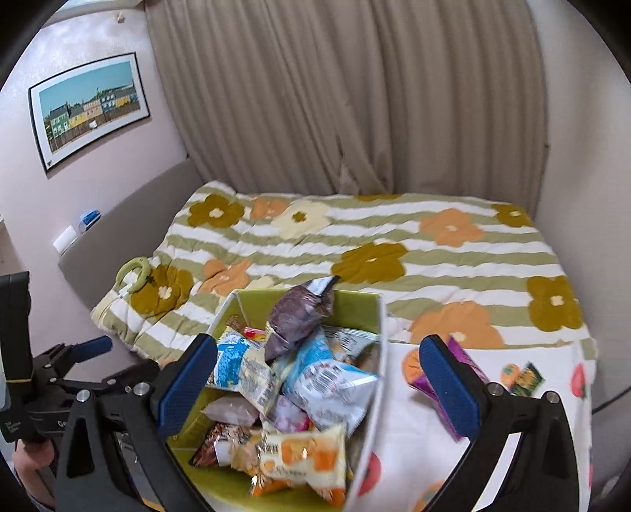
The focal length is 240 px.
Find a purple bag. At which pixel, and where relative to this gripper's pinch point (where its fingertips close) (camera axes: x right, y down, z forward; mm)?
[299,311], offset (-21, 19, 179)

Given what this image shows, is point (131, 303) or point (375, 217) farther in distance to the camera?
point (375, 217)

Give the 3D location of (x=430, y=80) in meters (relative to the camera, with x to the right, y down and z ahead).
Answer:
(0.570, -0.939, 0.825)

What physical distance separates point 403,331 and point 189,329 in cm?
69.4

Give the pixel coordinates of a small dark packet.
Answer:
(526,378)

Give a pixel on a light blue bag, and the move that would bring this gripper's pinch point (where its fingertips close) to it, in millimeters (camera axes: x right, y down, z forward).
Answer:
[327,378], offset (12, 85, 119)

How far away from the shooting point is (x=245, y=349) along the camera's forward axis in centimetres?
30.8

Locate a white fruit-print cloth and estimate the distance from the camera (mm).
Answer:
(414, 433), 281 mm

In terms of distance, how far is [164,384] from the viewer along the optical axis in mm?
68

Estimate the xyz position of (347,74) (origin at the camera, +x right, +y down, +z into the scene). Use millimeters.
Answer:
(159, -971, 915)

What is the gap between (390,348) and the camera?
40.5 centimetres

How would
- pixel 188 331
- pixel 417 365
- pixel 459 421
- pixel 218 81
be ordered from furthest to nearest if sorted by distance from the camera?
pixel 218 81
pixel 188 331
pixel 417 365
pixel 459 421

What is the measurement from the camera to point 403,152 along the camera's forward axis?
1.18 metres

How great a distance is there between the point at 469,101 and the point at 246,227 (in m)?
1.38

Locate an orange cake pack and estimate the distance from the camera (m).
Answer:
(303, 457), 0.198 m

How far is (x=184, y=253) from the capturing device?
1001 millimetres

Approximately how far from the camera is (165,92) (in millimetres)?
1083

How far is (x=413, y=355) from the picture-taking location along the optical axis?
1.262 feet

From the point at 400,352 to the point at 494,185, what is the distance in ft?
4.34

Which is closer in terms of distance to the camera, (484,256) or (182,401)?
(182,401)

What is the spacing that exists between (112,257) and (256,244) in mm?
779

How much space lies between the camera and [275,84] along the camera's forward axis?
3.391 feet
